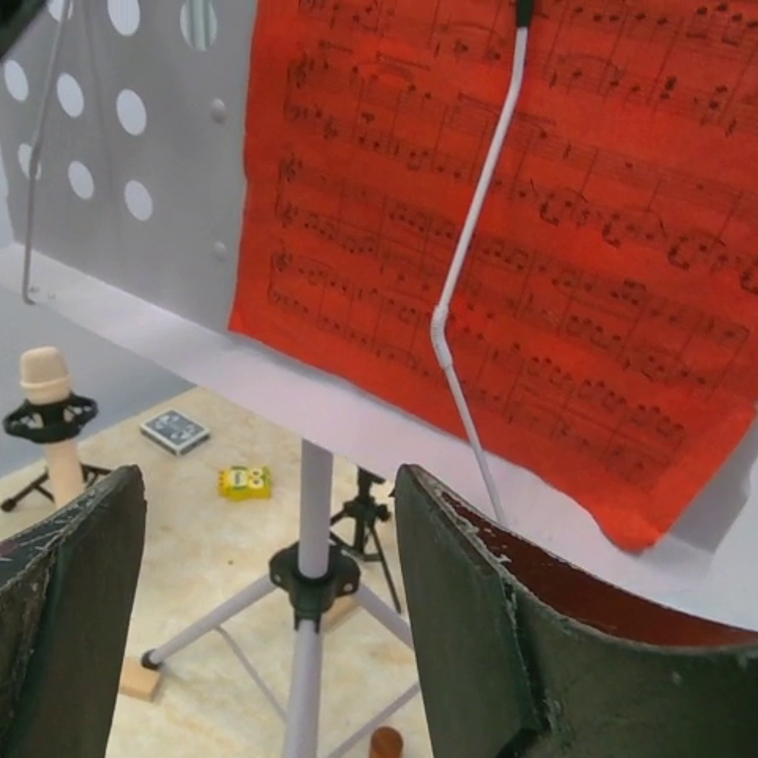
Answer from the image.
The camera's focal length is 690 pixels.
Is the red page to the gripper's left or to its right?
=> Right.
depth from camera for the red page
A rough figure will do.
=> 7 inches.
